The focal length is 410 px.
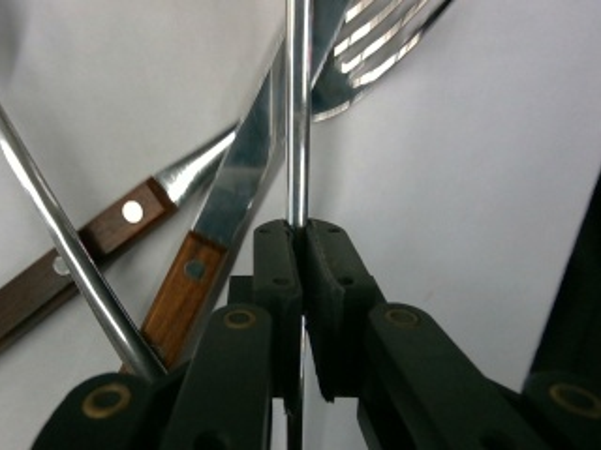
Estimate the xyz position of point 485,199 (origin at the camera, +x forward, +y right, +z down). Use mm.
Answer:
(128, 55, -8)

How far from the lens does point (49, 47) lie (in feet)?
0.414

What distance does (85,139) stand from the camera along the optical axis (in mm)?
126

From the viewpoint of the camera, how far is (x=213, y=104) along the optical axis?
127mm

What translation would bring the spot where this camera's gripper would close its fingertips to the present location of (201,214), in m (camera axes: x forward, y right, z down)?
(0.005, -0.028, -0.011)

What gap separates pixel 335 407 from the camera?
0.371 ft

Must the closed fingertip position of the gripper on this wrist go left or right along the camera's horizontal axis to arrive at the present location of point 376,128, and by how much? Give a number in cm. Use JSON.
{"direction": "right", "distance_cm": 2.4}

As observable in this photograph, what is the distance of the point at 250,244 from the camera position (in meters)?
0.126

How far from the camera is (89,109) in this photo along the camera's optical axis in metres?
0.126

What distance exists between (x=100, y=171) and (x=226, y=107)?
0.149ft

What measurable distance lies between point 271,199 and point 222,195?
0.015 meters

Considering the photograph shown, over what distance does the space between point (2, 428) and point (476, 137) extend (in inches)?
6.88

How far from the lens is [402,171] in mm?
128

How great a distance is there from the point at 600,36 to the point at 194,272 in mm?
140

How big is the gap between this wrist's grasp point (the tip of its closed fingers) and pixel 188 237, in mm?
32

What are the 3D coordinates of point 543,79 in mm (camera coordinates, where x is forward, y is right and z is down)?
(129, 73, -44)

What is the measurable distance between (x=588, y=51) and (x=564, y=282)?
0.070 metres

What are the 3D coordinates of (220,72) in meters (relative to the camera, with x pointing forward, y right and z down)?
(0.127, -0.025, -0.049)

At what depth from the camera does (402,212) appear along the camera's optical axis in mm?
128

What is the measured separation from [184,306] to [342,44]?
9.2 centimetres

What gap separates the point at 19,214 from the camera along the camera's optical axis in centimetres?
12.4

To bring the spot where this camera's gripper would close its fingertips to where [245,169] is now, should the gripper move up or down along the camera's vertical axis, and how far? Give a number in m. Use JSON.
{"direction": "up", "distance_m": 0.024}
